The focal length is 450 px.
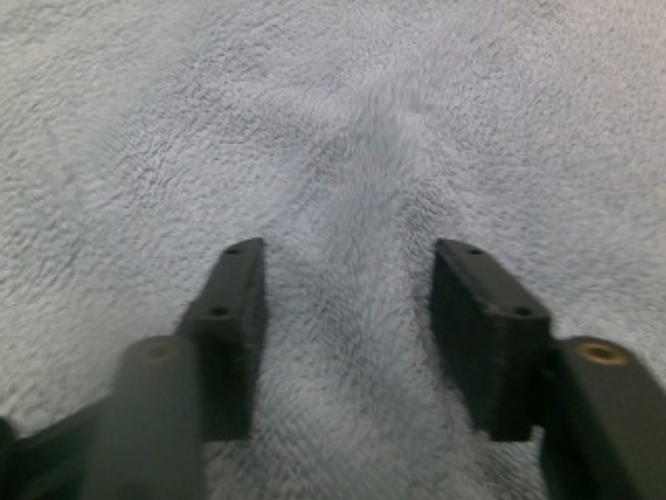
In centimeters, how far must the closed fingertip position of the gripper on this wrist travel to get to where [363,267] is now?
0.7

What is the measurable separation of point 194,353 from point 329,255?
4.9 cm

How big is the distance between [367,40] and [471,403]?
140mm

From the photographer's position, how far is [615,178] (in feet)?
0.49

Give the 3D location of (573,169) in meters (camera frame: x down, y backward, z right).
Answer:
(-0.026, -0.151, 0.078)

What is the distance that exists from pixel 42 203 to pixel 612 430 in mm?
133

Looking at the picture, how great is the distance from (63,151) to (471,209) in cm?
12.5

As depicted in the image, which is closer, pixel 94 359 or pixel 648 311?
pixel 94 359

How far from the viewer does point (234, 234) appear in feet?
0.38

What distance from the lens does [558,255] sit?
0.389 ft

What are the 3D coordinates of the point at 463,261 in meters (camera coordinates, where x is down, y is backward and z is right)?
(0.002, -0.090, 0.025)

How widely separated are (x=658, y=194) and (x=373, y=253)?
0.331ft

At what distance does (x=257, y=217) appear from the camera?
0.389ft

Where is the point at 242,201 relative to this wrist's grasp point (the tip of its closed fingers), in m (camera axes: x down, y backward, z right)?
(-0.020, -0.009, -0.027)

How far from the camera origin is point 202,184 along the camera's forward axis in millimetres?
127

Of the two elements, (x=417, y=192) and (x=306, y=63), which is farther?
(x=306, y=63)

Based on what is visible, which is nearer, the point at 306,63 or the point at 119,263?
the point at 119,263

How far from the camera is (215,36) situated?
160 millimetres

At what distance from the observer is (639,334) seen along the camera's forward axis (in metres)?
0.11

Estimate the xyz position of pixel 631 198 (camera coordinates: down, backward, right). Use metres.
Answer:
(-0.016, -0.146, 0.093)

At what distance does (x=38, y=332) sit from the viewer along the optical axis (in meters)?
0.09

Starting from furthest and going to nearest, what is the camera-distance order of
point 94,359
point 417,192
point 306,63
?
point 306,63, point 417,192, point 94,359

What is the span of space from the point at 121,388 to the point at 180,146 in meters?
0.10

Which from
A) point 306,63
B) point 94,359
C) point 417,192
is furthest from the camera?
point 306,63

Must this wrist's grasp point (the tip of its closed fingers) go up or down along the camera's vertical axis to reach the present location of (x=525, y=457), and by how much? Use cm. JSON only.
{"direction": "down", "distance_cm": 3.4}

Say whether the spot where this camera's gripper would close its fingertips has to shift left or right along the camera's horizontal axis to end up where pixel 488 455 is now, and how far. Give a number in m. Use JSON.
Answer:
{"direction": "right", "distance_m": 0.028}

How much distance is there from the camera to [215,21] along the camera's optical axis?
16.4cm
